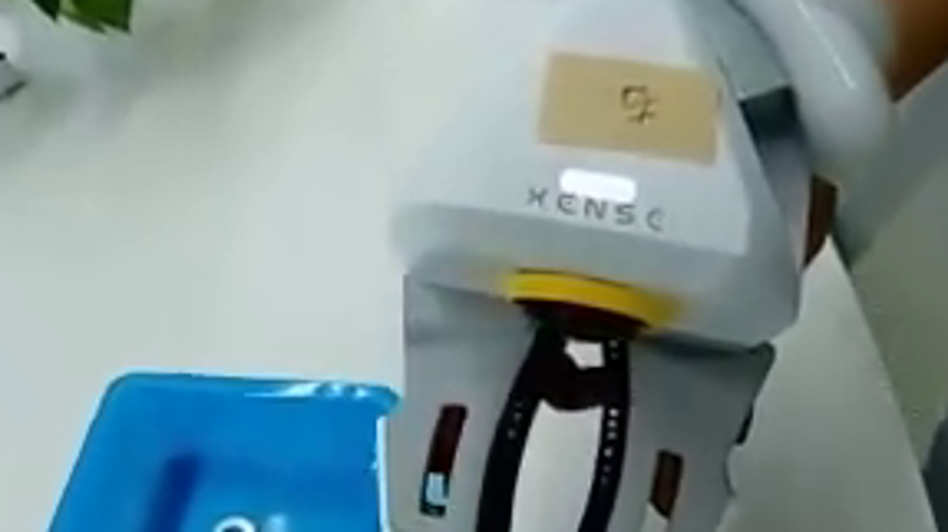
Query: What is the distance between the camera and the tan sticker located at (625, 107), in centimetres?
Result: 9.1 centimetres
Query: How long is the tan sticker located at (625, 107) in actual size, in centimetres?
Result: 2.4 centimetres
